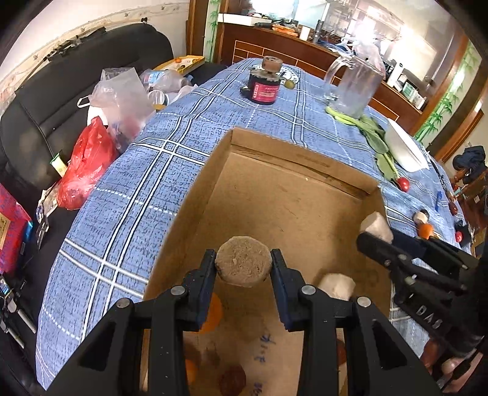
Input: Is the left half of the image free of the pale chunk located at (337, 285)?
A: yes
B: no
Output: A
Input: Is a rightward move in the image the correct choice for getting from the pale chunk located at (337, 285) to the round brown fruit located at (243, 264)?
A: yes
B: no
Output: B
